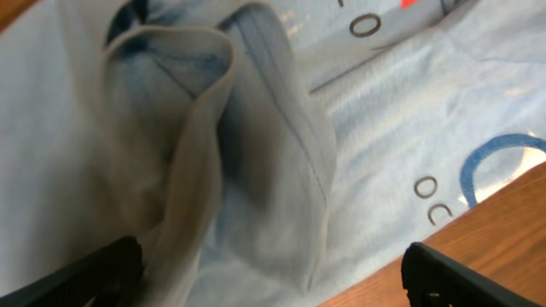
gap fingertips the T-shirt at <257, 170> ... 35 mm.
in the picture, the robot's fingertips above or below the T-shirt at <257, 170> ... Below.
